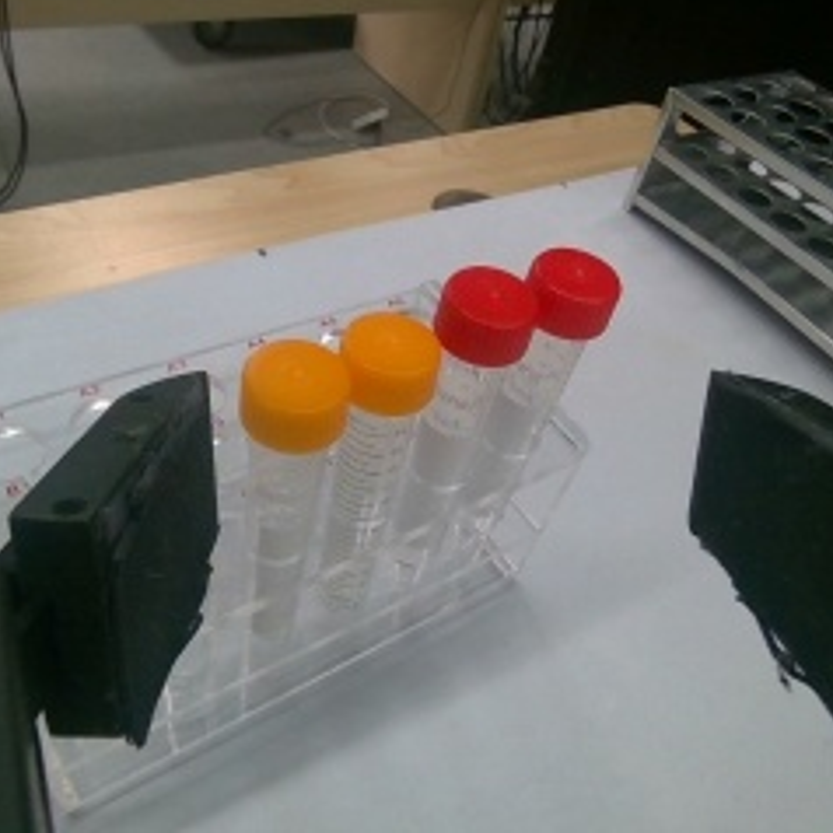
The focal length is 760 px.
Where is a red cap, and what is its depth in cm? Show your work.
Location: (488, 302)
Opposite edges: (470, 363), (501, 270)
Apparent span = sqrt((501 - 470)^2 + (363 - 270)^2) = 98 px
Real span: about 2.2 cm
Distance from the camera = focal length * real span / apparent span = 760 * 2.2 / 98 = 17.1 cm
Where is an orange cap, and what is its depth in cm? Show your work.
Location: (299, 386)
Opposite edges: (295, 341), (295, 453)
Apparent span = 453 - 341 = 112 px
Real span: about 2.1 cm
Distance from the camera = focal length * real span / apparent span = 760 * 2.1 / 112 = 14.2 cm
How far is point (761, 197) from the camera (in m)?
0.40
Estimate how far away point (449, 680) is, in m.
0.23
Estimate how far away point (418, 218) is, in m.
0.41
